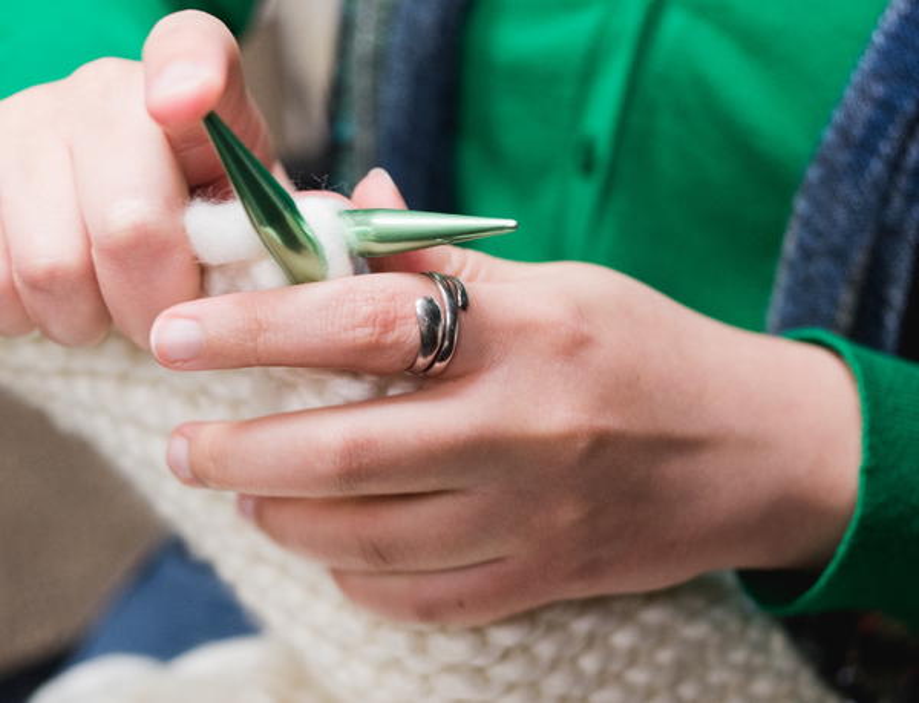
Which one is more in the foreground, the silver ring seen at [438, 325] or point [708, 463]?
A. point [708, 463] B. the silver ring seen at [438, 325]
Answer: B. the silver ring seen at [438, 325]
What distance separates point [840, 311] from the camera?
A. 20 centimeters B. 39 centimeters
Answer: B. 39 centimeters
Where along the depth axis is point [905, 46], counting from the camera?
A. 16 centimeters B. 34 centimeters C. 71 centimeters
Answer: B. 34 centimeters
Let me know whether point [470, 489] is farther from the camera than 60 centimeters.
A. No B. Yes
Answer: A. No
